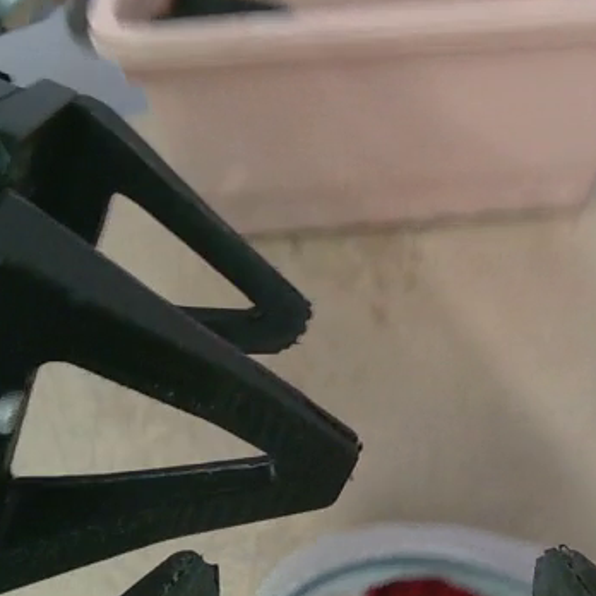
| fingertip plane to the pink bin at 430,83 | 281 mm |
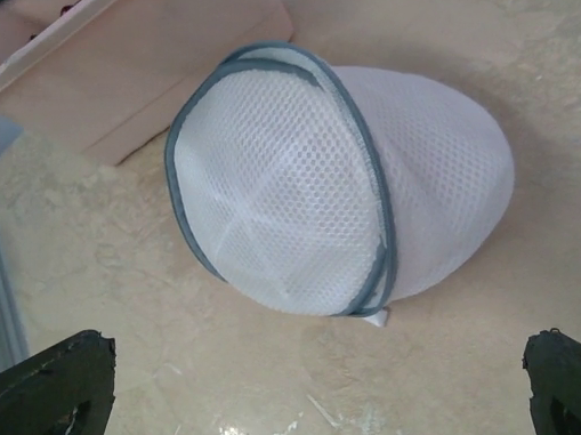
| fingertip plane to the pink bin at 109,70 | 313 mm |
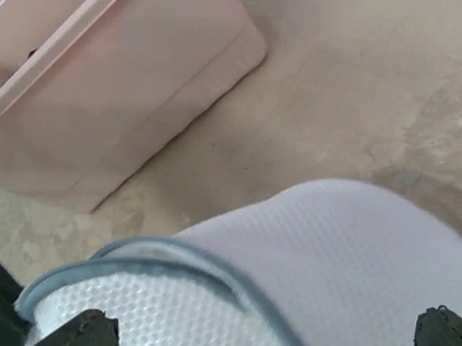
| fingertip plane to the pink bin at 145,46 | 301 mm |
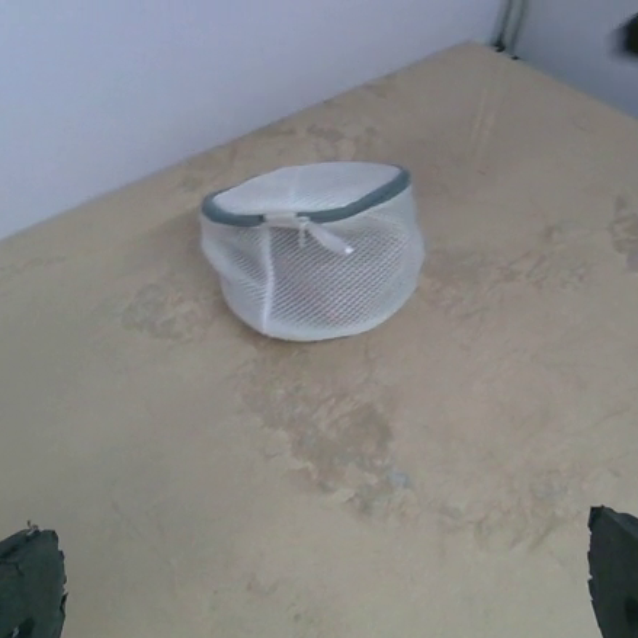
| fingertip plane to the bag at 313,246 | 343 mm |
